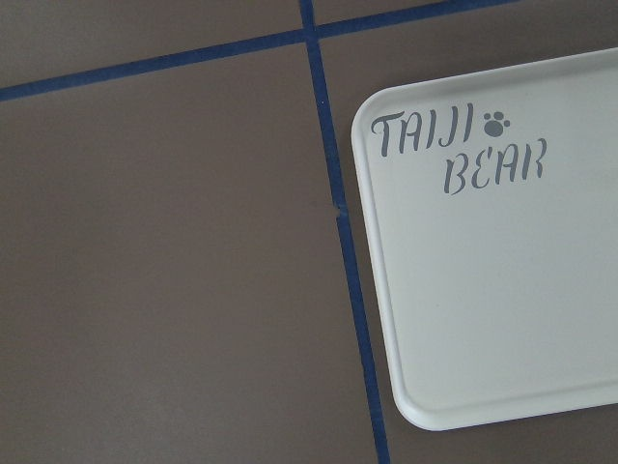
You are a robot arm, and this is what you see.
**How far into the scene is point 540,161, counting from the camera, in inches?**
approximately 13.5 inches

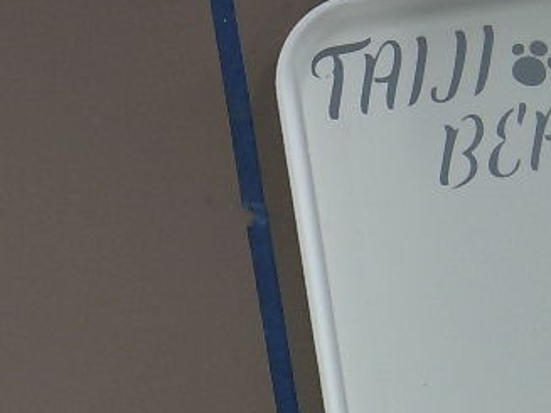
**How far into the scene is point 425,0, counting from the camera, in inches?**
approximately 13.7 inches

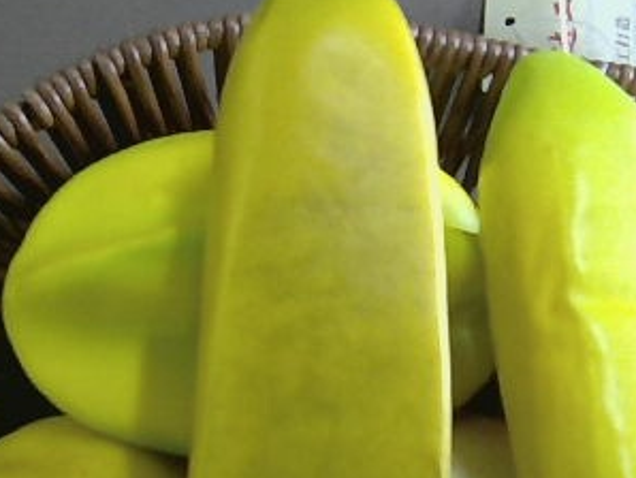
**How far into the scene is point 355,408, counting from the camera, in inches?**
approximately 5.6 inches

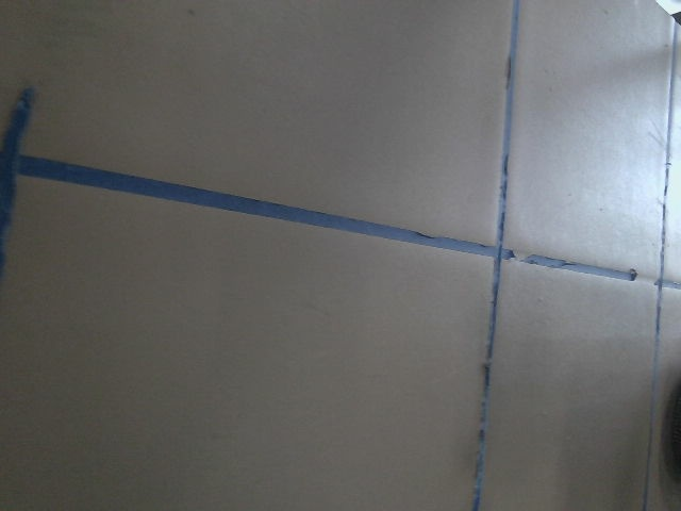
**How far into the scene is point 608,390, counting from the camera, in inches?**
approximately 24.4 inches

